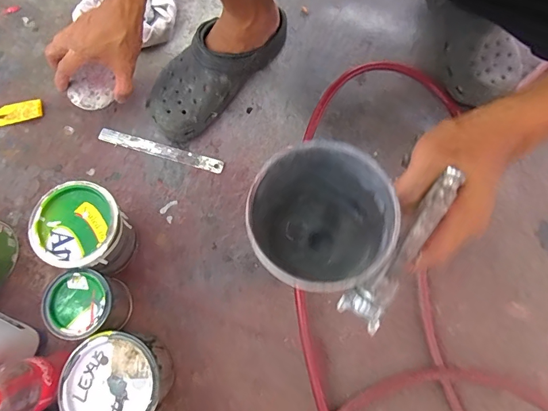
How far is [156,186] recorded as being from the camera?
1.905 feet

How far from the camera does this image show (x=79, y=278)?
0.443 m

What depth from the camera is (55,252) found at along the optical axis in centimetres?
43.9

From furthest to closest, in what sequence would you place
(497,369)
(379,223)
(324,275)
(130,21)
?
(497,369) → (130,21) → (324,275) → (379,223)

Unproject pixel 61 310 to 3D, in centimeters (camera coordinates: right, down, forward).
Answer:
(-23.6, 11.5, 42.9)

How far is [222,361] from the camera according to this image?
0.522 m

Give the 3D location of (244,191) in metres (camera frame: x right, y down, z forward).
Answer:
(-0.045, -0.022, 0.578)

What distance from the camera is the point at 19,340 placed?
45.7cm

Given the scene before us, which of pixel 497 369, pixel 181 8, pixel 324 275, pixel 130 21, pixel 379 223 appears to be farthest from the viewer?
pixel 181 8

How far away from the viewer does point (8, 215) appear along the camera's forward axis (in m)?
0.549

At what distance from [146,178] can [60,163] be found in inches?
5.29

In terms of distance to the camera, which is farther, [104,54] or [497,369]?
[497,369]

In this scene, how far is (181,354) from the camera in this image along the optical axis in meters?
0.520

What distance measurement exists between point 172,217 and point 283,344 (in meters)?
0.227

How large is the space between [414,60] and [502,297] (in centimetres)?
37.6

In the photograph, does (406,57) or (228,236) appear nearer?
(228,236)

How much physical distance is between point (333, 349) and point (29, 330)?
1.245 ft

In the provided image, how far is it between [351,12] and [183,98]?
0.341 metres

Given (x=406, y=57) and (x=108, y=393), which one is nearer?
(x=108, y=393)

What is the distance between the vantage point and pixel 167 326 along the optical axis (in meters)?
0.526

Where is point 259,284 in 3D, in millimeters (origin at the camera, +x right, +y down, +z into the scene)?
(-23, 104, 545)

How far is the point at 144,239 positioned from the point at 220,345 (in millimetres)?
176

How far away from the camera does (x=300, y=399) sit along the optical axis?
519mm
